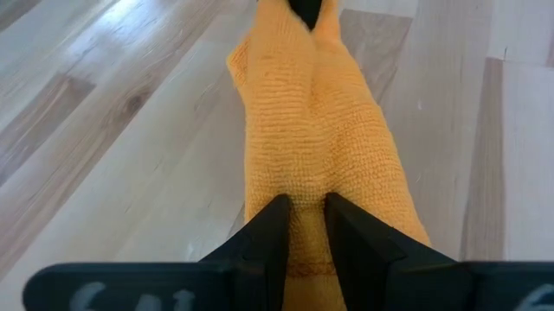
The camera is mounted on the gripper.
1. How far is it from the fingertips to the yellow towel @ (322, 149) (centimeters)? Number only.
2.3
